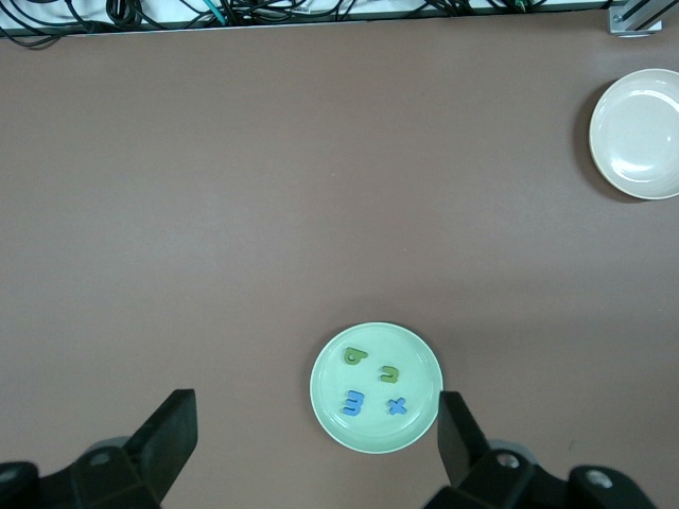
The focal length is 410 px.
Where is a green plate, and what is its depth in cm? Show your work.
Location: (377, 435)
Endpoints: (310, 388), (442, 388)
Span in the image = 442 − 310 = 132 px
Real span ≈ 20.0 cm
Depth = focal length × real span / span in the image = 410 × 20.0 / 132 = 62.1 cm
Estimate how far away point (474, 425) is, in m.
0.124
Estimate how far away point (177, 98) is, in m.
0.633
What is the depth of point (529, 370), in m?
0.647
